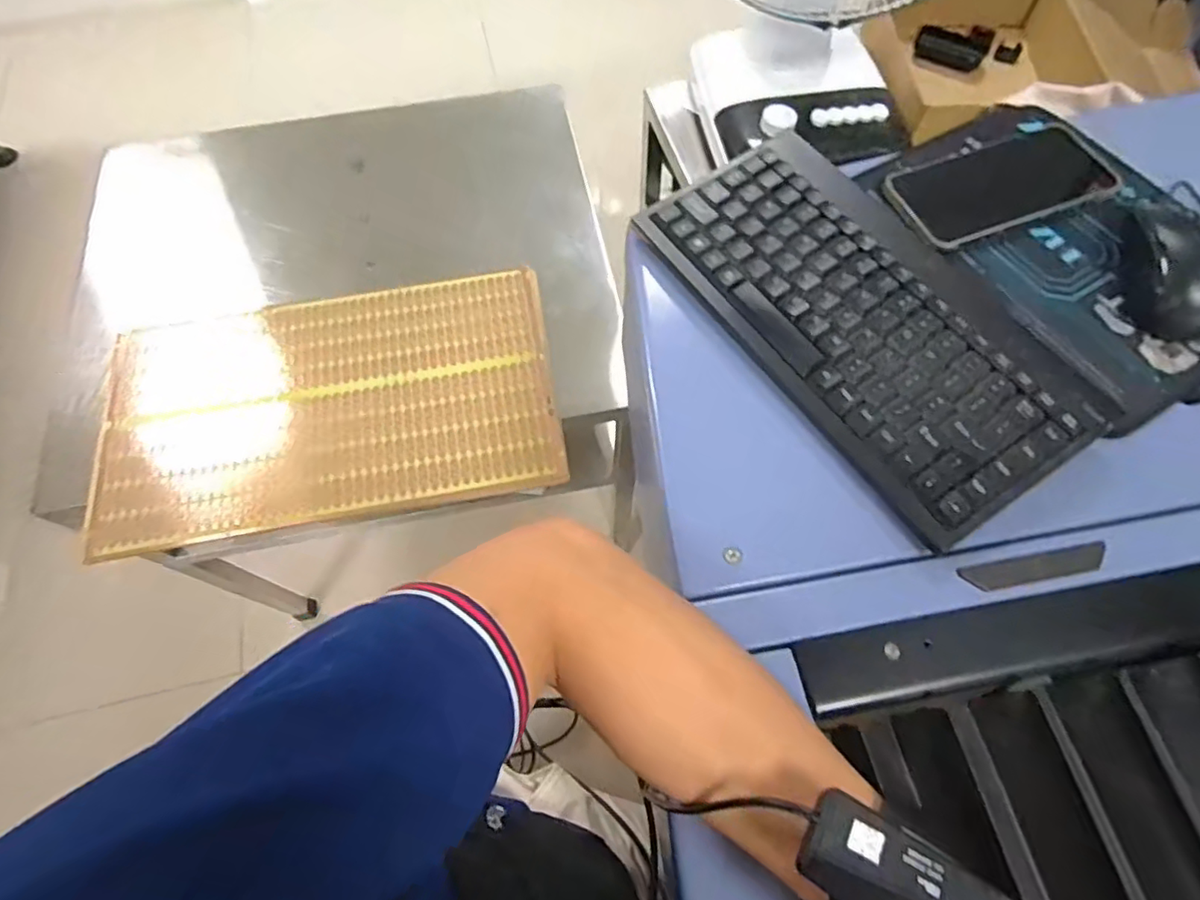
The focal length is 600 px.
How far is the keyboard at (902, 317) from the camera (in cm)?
38.5
